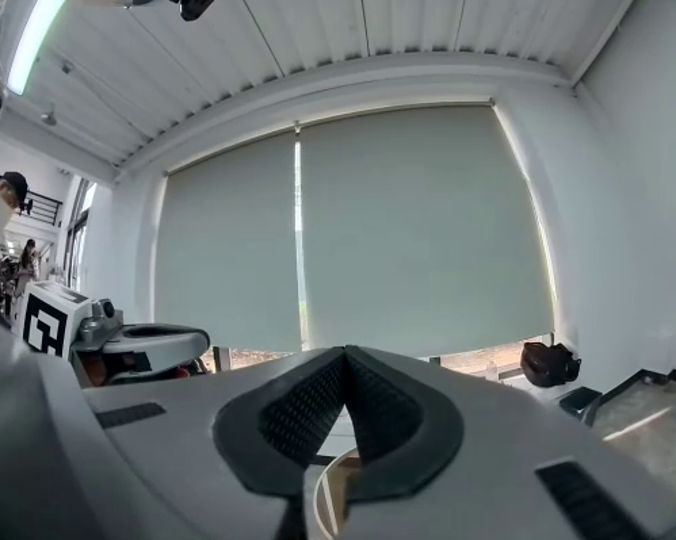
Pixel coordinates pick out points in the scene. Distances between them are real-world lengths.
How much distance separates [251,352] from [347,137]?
1939 millimetres

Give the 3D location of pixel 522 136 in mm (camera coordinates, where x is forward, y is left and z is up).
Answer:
(1051, -1444, 1010)

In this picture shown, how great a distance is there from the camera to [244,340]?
153.0 centimetres

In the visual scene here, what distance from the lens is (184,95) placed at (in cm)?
129.8

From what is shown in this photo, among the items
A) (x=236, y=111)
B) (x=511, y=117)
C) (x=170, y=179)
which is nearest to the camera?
(x=511, y=117)

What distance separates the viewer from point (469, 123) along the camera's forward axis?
49.75 inches

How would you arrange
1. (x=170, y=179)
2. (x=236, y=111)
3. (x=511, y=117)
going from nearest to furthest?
(x=511, y=117), (x=236, y=111), (x=170, y=179)

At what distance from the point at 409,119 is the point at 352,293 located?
1.478m

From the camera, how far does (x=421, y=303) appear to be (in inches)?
50.29

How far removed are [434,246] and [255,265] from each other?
4.348 ft

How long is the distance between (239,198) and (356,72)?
4.771 feet

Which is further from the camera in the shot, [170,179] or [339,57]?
[170,179]

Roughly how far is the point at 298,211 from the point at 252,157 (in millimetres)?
791

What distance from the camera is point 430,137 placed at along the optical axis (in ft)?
4.365

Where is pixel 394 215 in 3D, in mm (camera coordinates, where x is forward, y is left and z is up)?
(1353, -395, 372)

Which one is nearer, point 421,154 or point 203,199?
point 421,154

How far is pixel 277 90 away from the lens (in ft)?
4.356

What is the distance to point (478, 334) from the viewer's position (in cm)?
118.0

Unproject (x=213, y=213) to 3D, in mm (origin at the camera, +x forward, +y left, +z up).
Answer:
(1706, 1170, 509)

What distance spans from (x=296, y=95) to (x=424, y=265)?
1726mm

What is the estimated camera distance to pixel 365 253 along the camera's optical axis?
4.524ft

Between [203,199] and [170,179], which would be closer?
[203,199]

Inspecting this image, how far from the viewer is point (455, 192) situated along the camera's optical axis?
4.165ft
